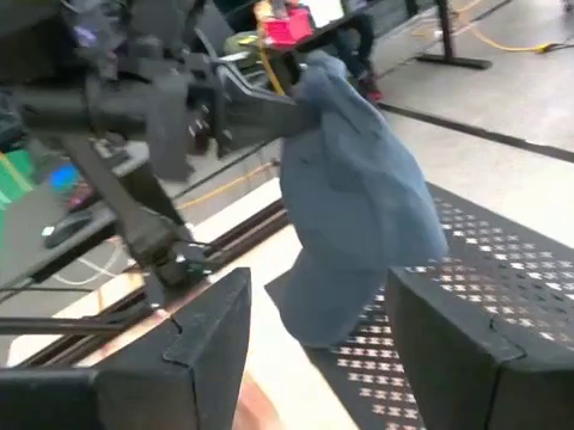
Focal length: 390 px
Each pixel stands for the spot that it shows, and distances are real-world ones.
The straight-line distance between point (507, 391) and point (147, 204) is 0.99 m.
In this photo, of point (507, 391) and point (391, 104), the more distant one is point (391, 104).
Point (350, 196) has a depth from the camera of 0.28 m.
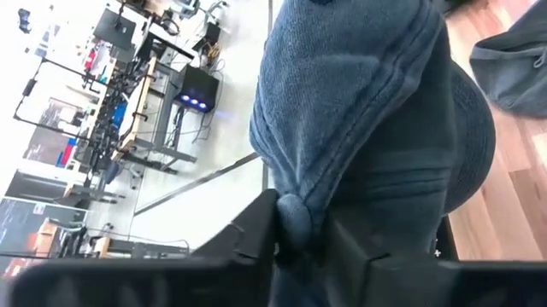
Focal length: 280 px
The straight-line distance between point (503, 124) and point (273, 196) is 0.55 m.
In this photo, of point (465, 223) and point (197, 147), the more distant one is point (197, 147).
Point (503, 124) has a depth from the camera of 0.47 m.
